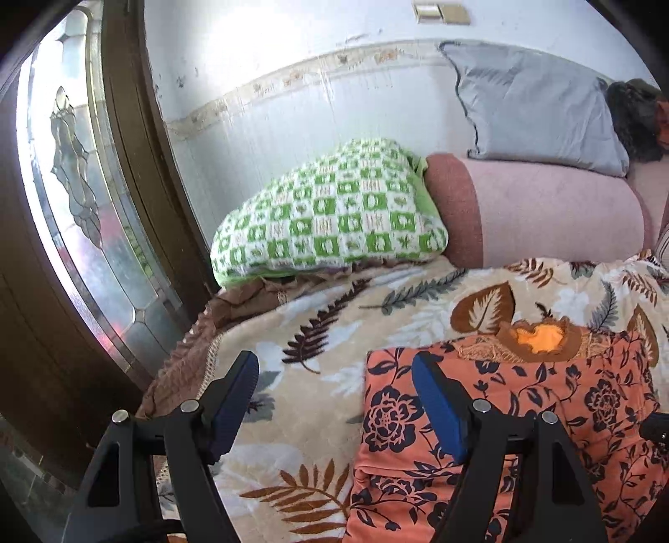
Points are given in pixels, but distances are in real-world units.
The spot at pixel (485, 309) lies at a distance from the spot at pixel (428, 234) of about 0.167 m.
From the lens, the spot at pixel (485, 309) is about 0.384 m away.
A string stretched from the spot at pixel (155, 219) to the spot at pixel (131, 241) would measure 0.131 m.
Seen from the camera, of the spot at pixel (322, 417) and the spot at pixel (428, 234) the further one is the spot at pixel (428, 234).
Along the camera's viewing axis, the spot at pixel (155, 219) is 0.738 m out.
